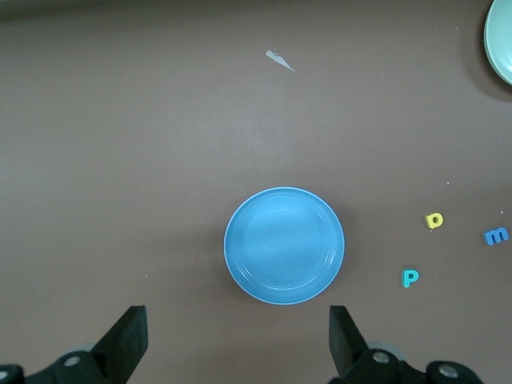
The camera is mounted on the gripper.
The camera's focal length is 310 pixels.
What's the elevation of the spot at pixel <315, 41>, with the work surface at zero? 0.0 cm
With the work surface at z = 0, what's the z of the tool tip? 36.3 cm
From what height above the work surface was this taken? 52.2 cm
